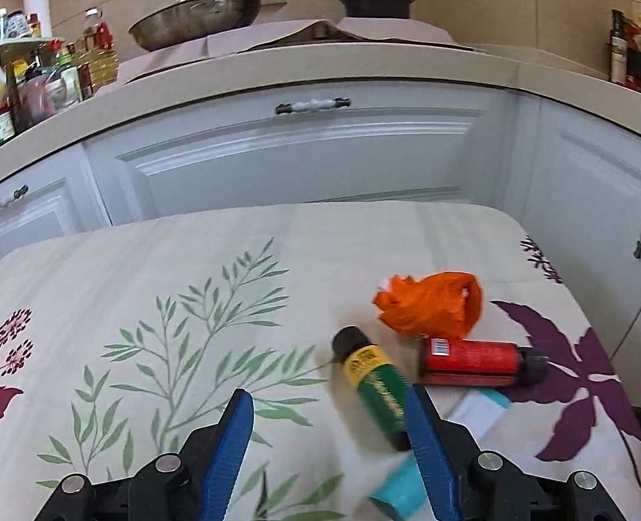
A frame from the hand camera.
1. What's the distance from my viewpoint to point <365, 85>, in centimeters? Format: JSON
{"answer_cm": 51.4}
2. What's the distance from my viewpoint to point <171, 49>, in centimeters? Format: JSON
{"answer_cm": 56.2}
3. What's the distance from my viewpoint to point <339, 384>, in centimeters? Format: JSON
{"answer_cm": 17.1}
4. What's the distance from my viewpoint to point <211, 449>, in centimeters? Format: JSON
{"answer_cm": 7.9}
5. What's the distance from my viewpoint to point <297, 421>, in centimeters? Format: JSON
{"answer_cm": 15.3}
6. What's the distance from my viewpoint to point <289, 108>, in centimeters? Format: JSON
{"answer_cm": 49.7}
